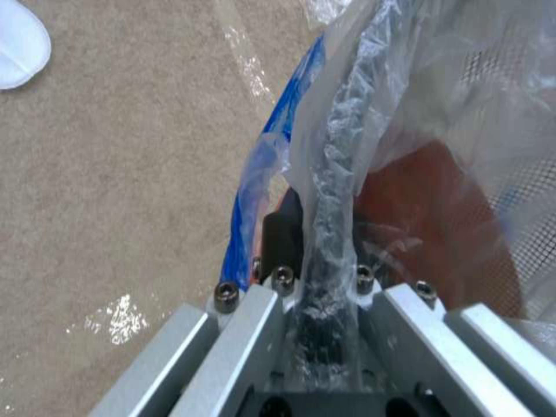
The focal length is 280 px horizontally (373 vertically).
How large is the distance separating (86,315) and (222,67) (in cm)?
34.9

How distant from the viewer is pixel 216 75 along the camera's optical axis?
19.12 inches

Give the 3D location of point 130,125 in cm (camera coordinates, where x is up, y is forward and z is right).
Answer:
(9.4, 42.7, -22.4)

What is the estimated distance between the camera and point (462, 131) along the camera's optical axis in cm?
17.3

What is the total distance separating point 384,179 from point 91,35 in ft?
1.614

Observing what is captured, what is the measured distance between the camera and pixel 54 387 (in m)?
0.322

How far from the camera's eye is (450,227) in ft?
0.623

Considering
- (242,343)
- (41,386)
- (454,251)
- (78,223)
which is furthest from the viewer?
(78,223)

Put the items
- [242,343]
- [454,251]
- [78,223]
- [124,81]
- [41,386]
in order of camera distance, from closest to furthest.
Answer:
[242,343]
[454,251]
[41,386]
[78,223]
[124,81]

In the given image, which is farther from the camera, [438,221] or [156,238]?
[156,238]

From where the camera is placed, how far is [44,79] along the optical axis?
0.414 meters

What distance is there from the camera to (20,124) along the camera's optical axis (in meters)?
0.390

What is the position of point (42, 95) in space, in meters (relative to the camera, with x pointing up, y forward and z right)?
(0.122, 0.407, -0.342)

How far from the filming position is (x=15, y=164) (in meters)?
0.375

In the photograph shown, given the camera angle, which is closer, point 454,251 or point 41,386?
point 454,251

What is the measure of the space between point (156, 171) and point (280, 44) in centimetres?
29.1

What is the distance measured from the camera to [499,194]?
173 millimetres

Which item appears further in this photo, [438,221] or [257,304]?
[438,221]

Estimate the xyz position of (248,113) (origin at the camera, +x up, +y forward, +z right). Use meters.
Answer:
(0.120, 0.481, -0.051)

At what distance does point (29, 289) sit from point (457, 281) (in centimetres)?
45.0

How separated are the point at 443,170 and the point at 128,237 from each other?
37.3 centimetres

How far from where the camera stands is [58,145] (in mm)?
394

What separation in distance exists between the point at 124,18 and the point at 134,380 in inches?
21.19
